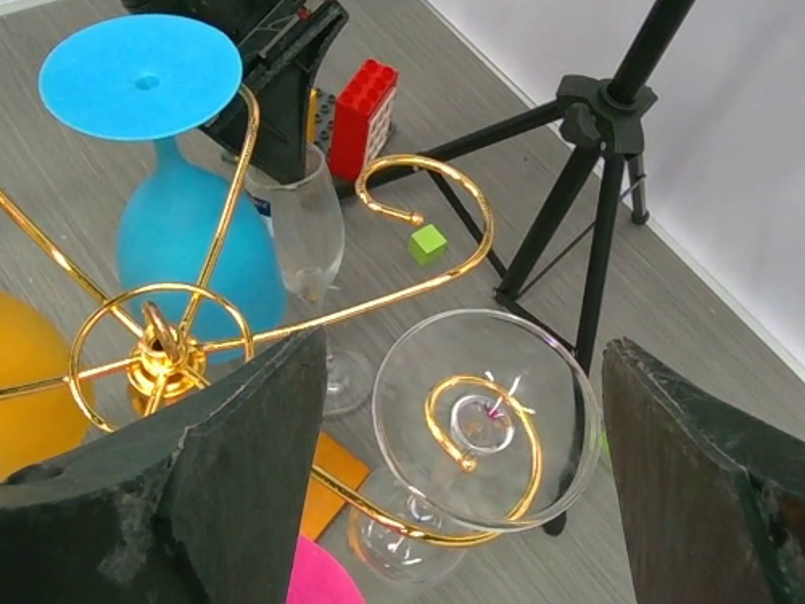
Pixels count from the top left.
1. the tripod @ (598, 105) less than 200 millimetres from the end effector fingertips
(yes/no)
No
